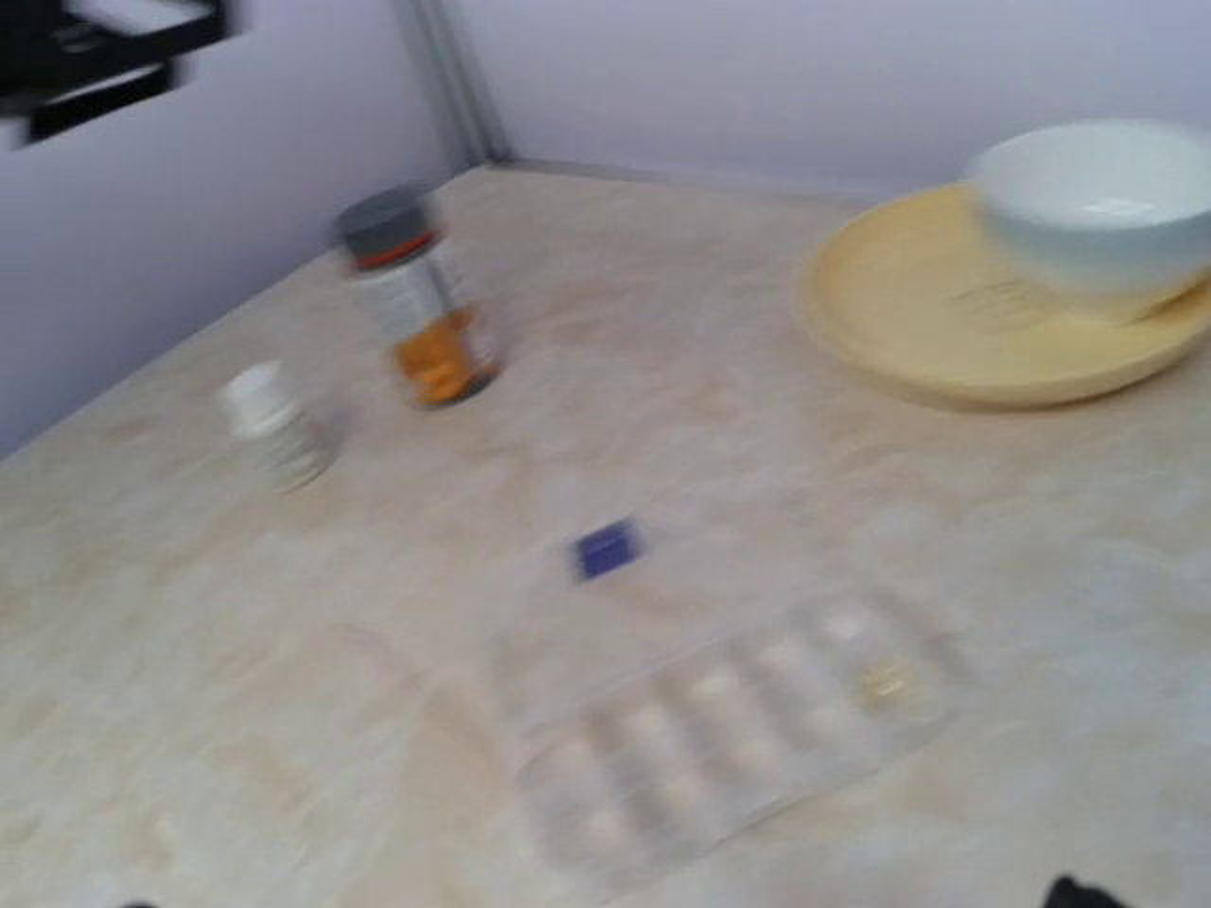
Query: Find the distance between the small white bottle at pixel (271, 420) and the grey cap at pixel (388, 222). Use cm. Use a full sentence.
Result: Measured in 3D, the distance from the small white bottle at pixel (271, 420) to the grey cap at pixel (388, 222) is 11 centimetres.
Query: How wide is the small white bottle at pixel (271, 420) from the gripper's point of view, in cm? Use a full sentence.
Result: Width-wise, the small white bottle at pixel (271, 420) comes in at 3 centimetres.
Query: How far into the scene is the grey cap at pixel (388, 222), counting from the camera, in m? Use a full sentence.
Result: The distance from the camera to the grey cap at pixel (388, 222) is 0.45 metres.
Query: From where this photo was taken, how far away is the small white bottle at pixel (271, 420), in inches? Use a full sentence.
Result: The distance from the camera to the small white bottle at pixel (271, 420) is 18 inches.
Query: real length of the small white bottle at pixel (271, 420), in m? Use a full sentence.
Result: The longest visible dimension of the small white bottle at pixel (271, 420) is 0.06 metres.
